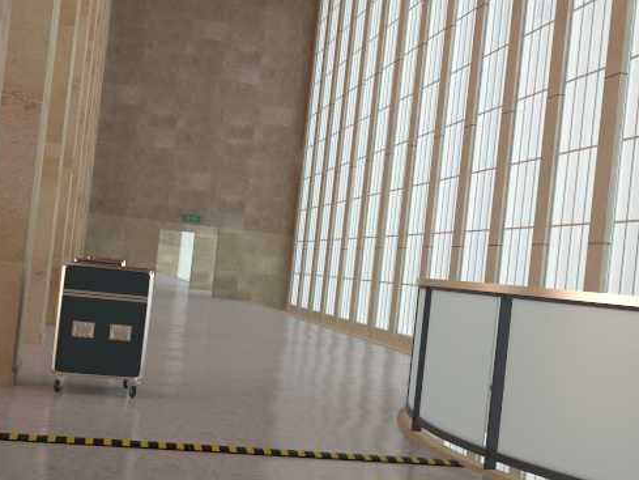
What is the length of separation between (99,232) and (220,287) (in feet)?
22.0

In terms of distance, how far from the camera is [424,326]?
43.1 ft

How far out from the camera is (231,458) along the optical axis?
10264mm

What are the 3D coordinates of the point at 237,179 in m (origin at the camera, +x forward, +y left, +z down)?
(62.30, 4.30, -3.18)

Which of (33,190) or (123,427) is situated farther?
(33,190)

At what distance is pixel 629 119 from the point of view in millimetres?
22868

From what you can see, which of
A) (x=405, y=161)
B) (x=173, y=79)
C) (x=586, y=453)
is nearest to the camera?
(x=586, y=453)

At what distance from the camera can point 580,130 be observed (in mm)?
25215

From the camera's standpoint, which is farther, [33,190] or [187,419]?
[33,190]

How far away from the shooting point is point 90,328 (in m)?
14.1

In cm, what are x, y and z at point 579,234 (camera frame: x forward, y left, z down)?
(2471, -564, -12)

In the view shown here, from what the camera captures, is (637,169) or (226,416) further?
(637,169)

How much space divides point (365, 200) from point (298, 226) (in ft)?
53.5

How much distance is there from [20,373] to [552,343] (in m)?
8.00

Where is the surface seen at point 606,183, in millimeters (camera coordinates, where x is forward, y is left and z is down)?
(23225, -5874, -1156)

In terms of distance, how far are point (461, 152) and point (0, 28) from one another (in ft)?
84.6

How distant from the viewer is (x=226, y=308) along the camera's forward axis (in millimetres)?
47899

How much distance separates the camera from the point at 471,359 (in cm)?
1136

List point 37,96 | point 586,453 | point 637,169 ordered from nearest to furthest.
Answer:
point 586,453
point 37,96
point 637,169

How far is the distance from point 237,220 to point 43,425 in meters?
51.2

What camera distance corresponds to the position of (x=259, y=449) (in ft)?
35.0

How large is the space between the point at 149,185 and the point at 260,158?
19.5 ft

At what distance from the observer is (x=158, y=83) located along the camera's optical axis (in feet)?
202
